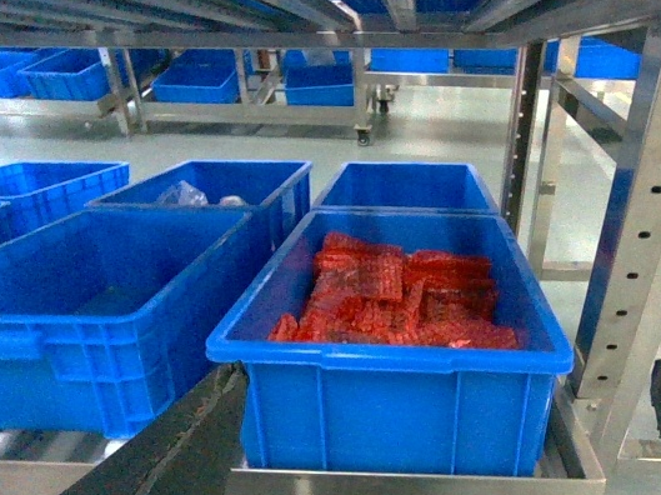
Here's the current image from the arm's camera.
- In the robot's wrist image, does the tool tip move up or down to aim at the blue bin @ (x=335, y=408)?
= down
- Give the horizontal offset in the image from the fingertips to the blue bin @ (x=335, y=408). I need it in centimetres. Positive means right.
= -7.8
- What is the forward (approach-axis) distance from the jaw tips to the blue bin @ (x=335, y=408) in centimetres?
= 28.7
